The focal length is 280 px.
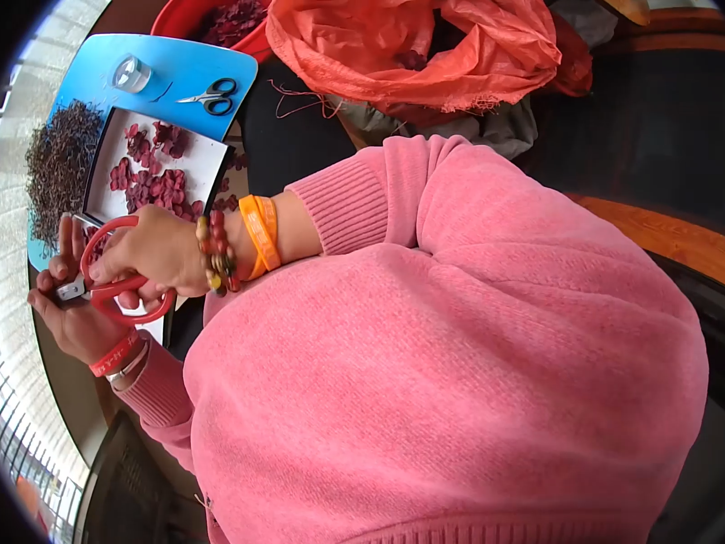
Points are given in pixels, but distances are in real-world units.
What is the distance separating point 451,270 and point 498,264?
0.90 inches

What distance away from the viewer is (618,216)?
0.46m

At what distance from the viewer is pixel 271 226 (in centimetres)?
18.3

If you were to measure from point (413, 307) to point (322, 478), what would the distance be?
9.8 centimetres

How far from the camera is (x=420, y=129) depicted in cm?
62.2

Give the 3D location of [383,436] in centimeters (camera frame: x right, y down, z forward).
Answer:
(0.7, 6.5, 9.6)

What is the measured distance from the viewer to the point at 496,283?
0.12 meters

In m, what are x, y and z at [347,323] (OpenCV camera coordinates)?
(-0.006, 0.020, 0.109)

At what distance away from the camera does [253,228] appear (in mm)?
175

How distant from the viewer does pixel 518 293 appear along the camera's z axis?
110mm

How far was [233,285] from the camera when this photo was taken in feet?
0.61

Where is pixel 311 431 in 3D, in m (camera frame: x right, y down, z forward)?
(-0.025, 0.072, 0.110)

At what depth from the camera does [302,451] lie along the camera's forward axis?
4.69 inches

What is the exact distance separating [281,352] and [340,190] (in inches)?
4.91

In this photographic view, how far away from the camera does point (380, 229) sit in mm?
218

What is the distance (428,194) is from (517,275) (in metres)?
0.11

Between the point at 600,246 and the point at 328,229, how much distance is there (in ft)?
0.56

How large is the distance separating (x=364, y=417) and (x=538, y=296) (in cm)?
8.9
